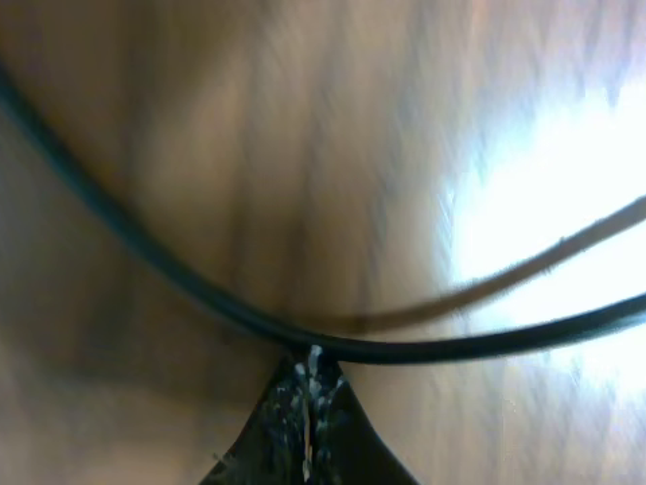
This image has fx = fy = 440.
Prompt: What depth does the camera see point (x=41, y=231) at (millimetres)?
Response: 93

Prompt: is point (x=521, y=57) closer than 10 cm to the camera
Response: Yes.

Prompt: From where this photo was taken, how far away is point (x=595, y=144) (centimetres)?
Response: 7.8

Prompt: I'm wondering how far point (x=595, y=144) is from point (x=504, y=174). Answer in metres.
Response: 0.015

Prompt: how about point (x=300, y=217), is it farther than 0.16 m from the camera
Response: No.

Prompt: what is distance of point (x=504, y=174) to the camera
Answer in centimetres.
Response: 8.1

